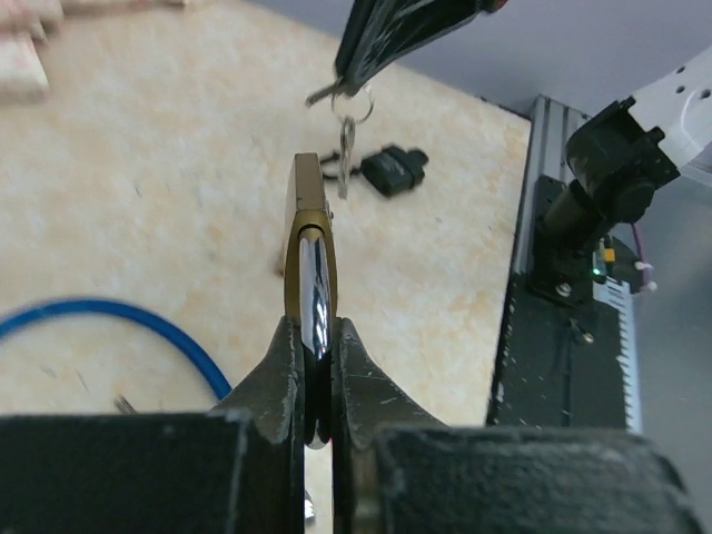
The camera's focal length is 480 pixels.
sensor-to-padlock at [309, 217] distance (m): 0.138
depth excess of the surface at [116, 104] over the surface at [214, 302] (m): 0.108
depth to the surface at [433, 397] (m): 0.394
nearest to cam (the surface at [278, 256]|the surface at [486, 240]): surface at [278, 256]
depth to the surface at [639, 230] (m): 0.614
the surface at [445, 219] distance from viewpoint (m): 0.530
